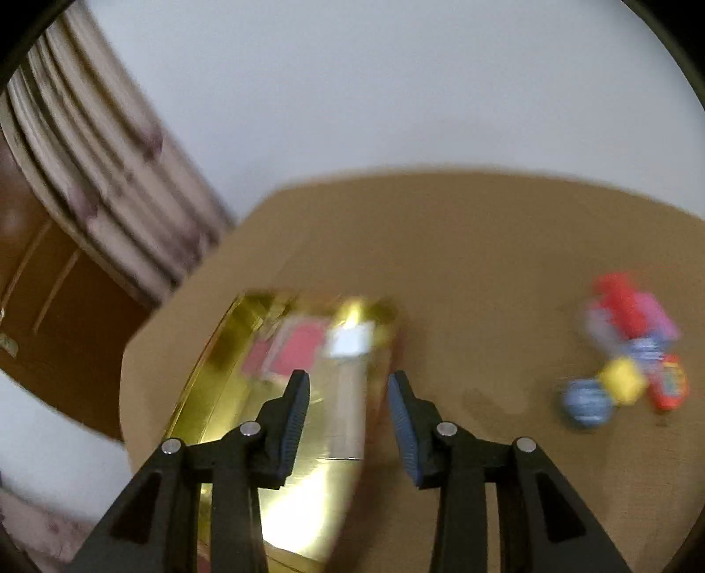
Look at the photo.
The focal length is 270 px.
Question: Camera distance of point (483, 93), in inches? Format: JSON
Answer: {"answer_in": 11.0}

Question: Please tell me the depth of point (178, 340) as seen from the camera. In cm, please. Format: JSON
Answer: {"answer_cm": 32.0}

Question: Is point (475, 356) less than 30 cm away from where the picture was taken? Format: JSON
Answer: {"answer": true}

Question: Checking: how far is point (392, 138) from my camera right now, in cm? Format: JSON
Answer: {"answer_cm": 42.6}

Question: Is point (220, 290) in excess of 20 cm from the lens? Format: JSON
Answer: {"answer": true}

